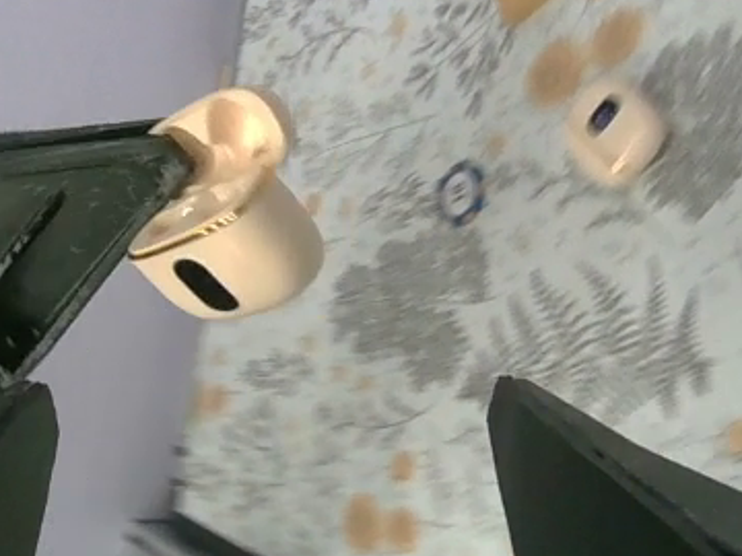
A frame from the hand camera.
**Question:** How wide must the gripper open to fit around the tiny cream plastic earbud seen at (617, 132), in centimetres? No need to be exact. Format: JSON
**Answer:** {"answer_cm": 5}

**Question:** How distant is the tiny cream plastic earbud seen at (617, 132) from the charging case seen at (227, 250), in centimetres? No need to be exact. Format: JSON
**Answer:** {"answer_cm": 29}

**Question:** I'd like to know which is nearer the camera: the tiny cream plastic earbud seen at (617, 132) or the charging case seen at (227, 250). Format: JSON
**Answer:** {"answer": "charging case"}

